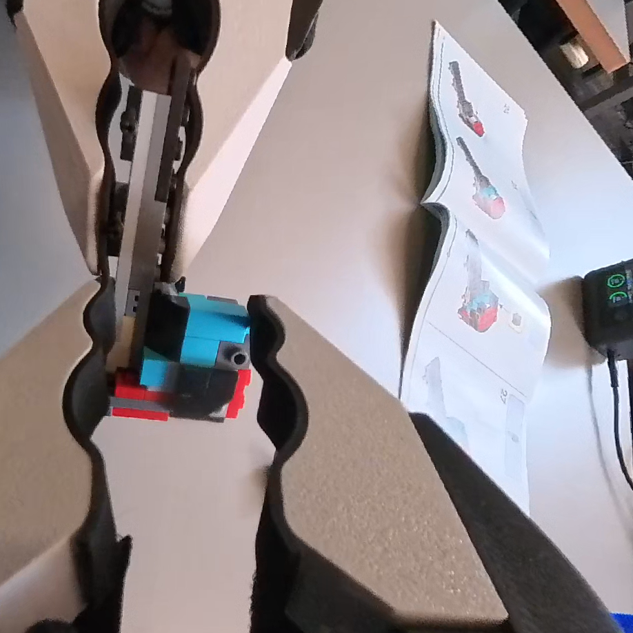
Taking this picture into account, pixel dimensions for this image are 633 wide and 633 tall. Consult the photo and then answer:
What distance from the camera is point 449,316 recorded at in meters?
0.370

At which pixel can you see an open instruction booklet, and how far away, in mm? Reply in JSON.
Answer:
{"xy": [478, 252], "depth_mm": 393}

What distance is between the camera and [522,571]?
0.075 m

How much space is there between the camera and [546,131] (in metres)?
0.604

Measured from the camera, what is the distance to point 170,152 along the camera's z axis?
13.1 centimetres

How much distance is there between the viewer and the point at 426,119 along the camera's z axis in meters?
0.440

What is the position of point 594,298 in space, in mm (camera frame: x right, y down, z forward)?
(225, -13, 542)

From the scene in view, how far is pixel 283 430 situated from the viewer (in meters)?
0.104

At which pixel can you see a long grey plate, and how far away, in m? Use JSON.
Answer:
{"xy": [149, 173], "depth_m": 0.131}

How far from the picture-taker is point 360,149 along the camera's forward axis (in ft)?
1.203

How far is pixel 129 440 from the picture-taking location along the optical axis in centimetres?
19.8
